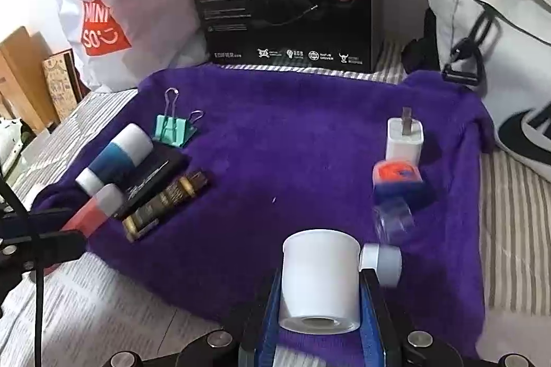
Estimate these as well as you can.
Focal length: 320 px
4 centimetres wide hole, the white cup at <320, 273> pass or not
Yep
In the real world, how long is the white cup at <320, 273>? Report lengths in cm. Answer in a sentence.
My estimate is 3.7 centimetres.
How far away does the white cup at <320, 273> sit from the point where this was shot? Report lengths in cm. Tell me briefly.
10.3 centimetres, roughly.
